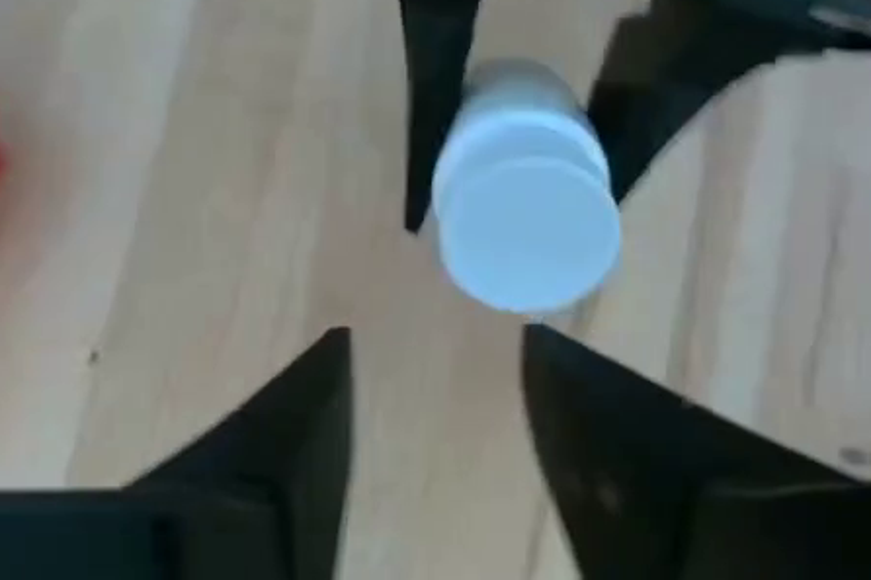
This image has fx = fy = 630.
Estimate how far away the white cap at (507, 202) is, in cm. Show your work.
True size: about 3.2 cm
Endpoints: (437, 210), (608, 191)
Apparent size = sqrt((608 - 437)^2 + (210 - 191)^2) = 172 px
Depth = focal length * true size / apparent size = 630 * 3.2 / 172 = 11.7 cm
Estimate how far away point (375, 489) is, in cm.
25.2
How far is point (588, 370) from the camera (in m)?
0.085
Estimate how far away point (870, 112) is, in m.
0.301
